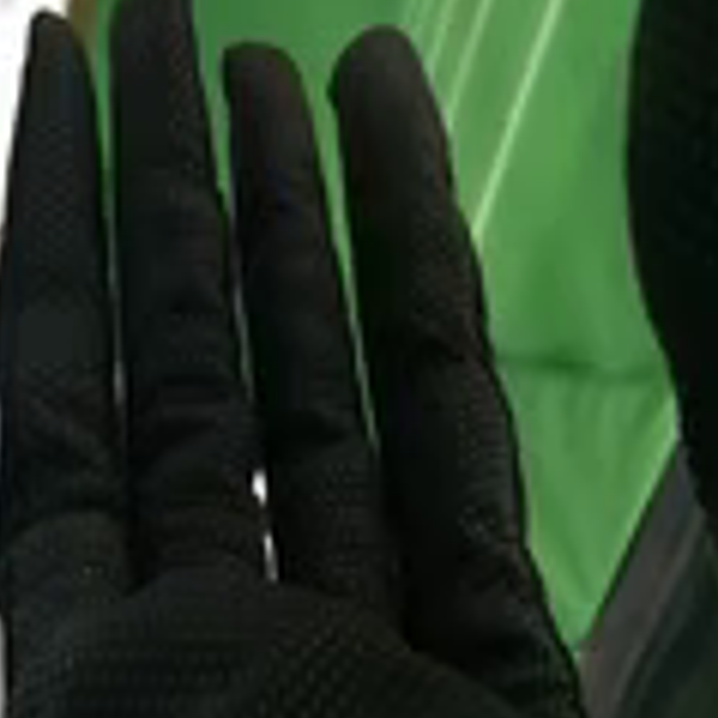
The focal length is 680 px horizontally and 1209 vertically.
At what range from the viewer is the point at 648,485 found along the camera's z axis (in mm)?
1335

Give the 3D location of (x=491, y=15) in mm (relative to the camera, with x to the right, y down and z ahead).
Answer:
(222, -331, 1173)

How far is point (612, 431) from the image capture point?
1.299 metres

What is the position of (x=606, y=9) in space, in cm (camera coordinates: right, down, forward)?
(40.4, -32.7, 116.0)

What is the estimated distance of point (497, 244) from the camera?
4.126 ft

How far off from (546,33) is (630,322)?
0.323 m

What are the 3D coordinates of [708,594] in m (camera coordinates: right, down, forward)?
(0.955, 0.359, 2.049)

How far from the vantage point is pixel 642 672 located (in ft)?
7.278

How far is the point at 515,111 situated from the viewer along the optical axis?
1207 millimetres

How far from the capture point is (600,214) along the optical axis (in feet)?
4.030

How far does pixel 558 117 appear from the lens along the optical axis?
1205 millimetres

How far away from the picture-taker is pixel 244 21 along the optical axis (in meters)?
1.173

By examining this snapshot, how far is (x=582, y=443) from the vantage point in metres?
1.307
